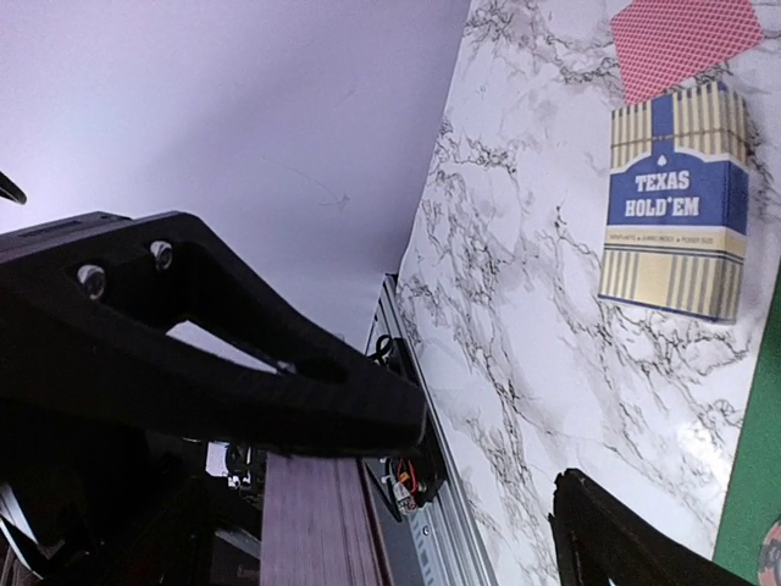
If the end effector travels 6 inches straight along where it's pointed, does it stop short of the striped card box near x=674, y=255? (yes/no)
no

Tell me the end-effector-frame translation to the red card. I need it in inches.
right: 5.5 inches, up: 5.2 inches, forward: 4.8 inches

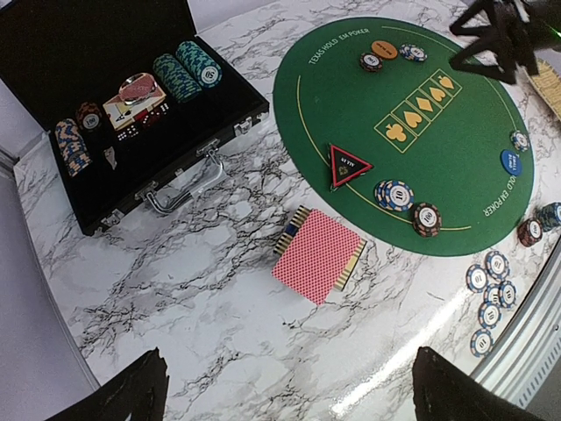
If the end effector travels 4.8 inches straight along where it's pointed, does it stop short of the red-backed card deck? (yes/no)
yes

